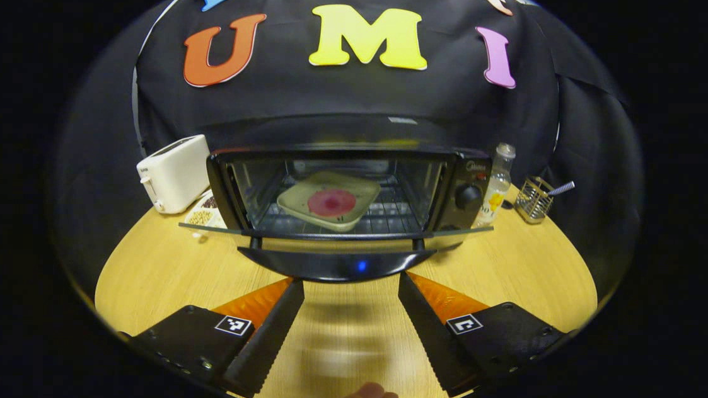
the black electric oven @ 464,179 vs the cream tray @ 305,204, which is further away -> I think the cream tray.
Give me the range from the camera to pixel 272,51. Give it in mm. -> 383 millimeters.
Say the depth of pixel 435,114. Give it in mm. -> I'd say 514 millimeters.
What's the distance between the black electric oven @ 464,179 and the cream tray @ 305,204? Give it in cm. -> Looks like 23 centimeters.
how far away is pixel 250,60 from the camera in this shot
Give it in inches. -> Maybe 15 inches.
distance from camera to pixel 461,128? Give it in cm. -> Roughly 53 centimeters from the viewpoint.
